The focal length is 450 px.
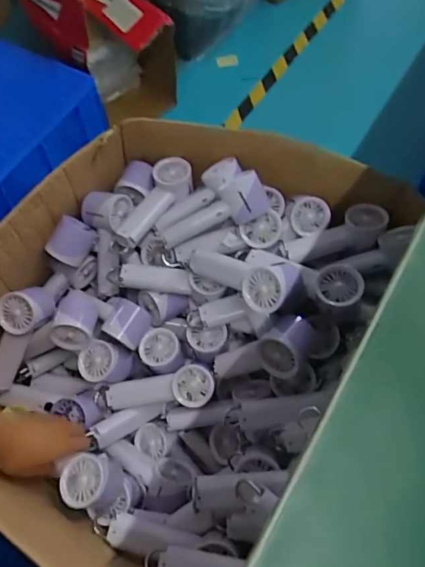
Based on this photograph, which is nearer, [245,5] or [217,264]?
[217,264]

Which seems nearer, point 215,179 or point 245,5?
point 215,179

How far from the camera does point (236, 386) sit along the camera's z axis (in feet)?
2.329

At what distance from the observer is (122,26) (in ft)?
3.593

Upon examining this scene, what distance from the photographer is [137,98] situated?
1.314m

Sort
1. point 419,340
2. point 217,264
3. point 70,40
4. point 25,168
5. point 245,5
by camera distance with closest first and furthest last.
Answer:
point 419,340, point 217,264, point 25,168, point 70,40, point 245,5

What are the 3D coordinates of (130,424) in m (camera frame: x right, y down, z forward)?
(-0.134, 0.230, 0.726)

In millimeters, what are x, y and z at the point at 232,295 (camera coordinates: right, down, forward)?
(31, 18, 693)

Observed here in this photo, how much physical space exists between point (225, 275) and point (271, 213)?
116 mm

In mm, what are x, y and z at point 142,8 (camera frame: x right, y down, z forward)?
(-162, -635, 1027)

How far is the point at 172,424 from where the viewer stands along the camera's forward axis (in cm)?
69.3

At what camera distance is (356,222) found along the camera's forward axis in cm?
67.7

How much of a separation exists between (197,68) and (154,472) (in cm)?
113.3

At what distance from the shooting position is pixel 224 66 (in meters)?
1.357

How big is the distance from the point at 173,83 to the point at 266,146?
0.678 metres

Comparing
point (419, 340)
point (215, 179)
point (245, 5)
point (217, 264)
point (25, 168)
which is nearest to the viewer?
point (419, 340)

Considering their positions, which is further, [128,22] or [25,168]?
[128,22]

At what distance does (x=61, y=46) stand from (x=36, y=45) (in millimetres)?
108

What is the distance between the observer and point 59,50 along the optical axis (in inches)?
41.59

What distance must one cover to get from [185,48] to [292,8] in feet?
1.222

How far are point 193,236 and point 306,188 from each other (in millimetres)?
203

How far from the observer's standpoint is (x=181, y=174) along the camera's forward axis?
2.391 feet

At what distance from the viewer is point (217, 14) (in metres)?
1.161
